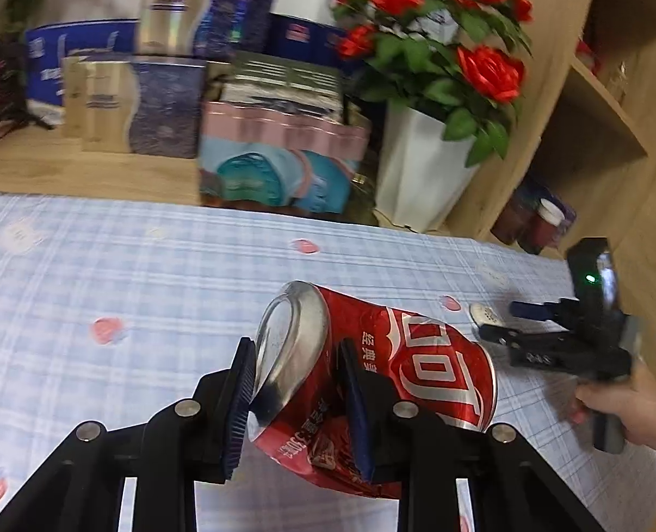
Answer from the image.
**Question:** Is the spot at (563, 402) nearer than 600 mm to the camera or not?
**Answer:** yes

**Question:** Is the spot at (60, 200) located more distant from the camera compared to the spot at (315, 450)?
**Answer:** yes

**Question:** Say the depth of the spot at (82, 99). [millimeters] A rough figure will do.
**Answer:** 388 mm

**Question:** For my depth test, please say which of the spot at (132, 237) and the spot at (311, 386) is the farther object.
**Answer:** the spot at (132, 237)

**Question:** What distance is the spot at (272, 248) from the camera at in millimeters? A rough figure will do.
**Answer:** 354 mm

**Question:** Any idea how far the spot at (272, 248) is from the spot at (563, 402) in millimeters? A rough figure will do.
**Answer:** 396 mm

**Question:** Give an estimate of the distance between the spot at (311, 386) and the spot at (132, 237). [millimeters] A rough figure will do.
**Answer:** 280 mm

